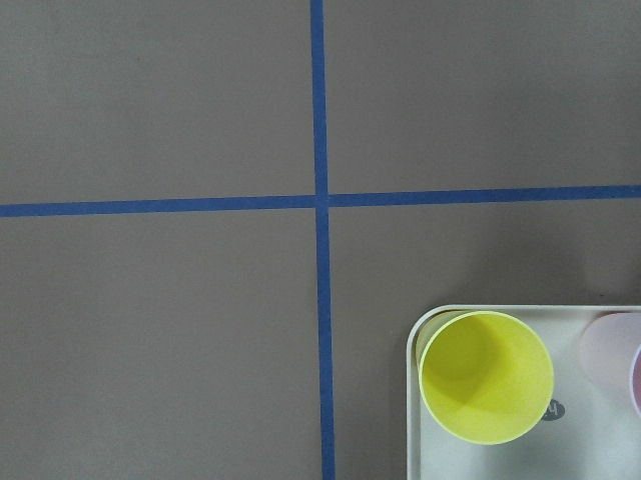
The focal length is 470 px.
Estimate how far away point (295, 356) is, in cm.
35.9
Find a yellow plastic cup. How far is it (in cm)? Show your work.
Pixel: (488, 376)
Edge pixels: (420, 378), (553, 378)
Span in the image = 553 − 420 = 133 px
Real span ≈ 9.3 cm
Depth = focal length × real span / span in the image = 470 × 9.3 / 133 = 32.9 cm
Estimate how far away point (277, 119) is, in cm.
36.4
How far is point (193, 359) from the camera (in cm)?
36.4
